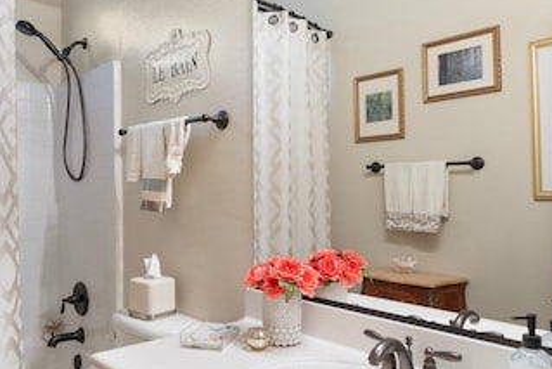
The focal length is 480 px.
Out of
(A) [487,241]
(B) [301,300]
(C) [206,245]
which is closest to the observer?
(A) [487,241]

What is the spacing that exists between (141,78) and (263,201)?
0.86m

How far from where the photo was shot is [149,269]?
171cm

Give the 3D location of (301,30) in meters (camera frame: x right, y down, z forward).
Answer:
(0.07, -0.45, 1.41)

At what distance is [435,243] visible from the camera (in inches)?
46.5

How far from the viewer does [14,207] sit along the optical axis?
1703mm

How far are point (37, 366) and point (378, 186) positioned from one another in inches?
76.6

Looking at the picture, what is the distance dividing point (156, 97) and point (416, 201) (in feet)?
3.62

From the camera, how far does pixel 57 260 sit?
7.85ft

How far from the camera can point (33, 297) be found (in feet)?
7.53

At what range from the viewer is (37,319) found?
229 centimetres

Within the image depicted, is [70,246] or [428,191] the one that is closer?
[428,191]

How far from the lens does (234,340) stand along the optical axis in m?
1.30

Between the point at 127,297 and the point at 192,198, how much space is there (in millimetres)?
629

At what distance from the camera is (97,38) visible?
221 centimetres

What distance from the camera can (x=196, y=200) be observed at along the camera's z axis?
5.58 feet

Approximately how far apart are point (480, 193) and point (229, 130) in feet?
2.61

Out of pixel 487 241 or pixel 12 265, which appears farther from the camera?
pixel 12 265

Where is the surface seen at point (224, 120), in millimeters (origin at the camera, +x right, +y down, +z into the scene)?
(-180, -212, 1577)

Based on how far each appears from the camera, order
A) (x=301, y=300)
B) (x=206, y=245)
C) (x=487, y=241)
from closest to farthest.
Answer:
(x=487, y=241), (x=301, y=300), (x=206, y=245)

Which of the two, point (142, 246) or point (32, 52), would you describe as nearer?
point (142, 246)

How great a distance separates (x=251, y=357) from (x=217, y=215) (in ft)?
1.85

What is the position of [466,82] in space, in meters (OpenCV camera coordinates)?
(0.42, -0.23, 1.12)
